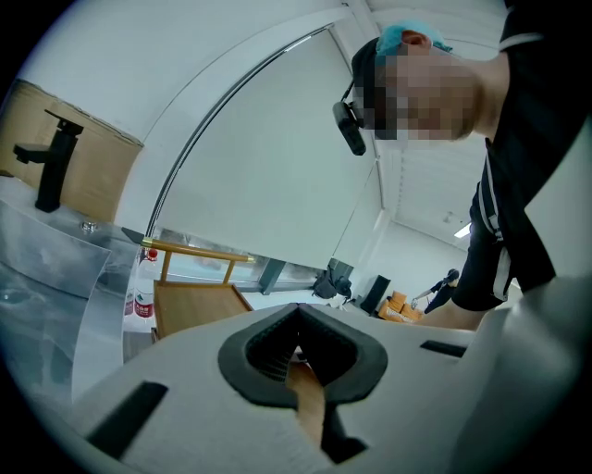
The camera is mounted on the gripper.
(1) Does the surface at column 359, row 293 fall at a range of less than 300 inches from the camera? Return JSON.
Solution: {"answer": true}
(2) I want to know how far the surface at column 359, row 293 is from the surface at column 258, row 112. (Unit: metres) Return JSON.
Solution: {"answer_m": 4.01}
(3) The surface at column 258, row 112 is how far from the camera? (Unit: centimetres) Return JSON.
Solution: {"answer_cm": 54}
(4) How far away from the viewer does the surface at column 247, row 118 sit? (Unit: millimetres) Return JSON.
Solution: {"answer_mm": 525}
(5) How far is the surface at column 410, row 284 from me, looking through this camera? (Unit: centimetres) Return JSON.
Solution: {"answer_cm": 285}
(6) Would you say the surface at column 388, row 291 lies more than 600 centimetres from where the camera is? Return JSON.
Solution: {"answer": false}
